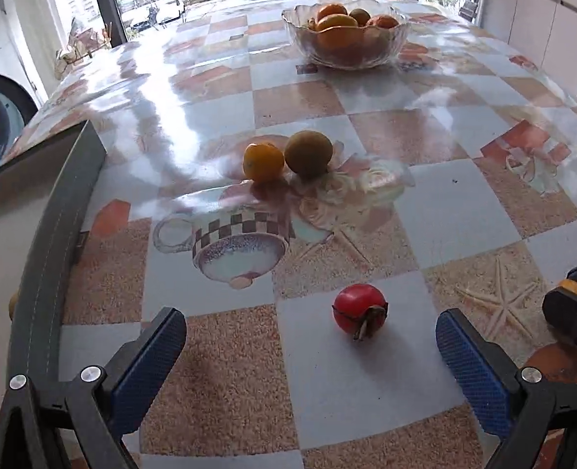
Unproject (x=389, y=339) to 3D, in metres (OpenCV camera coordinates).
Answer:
(0.040, 0.042, 0.111)

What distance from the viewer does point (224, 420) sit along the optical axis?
0.324 feet

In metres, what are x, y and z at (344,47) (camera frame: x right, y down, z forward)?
(0.046, -0.160, 0.219)

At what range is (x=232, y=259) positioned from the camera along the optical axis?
0.468 feet

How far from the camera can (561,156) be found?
0.158 metres

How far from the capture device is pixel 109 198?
0.596 feet

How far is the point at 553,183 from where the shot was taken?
0.144 meters

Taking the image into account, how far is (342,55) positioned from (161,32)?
17.70 inches

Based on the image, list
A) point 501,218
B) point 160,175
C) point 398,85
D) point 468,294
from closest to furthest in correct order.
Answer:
point 468,294 → point 501,218 → point 160,175 → point 398,85

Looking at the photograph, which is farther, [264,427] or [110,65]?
[110,65]

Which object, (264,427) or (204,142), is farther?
(204,142)

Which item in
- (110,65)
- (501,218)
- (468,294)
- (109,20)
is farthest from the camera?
(109,20)

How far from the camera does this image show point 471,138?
0.176m

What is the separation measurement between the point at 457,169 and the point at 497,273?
72 millimetres

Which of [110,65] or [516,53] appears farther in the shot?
[110,65]

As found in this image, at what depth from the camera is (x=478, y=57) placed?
26.6cm

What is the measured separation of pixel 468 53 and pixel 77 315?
44.9 cm

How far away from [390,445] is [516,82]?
35.3 centimetres

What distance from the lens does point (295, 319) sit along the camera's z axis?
121 millimetres

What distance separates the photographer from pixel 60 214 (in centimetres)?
14.4

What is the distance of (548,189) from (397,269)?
5.15 inches

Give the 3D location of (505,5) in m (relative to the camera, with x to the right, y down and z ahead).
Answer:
(1.204, -1.297, 0.984)

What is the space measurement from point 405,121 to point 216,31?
369mm
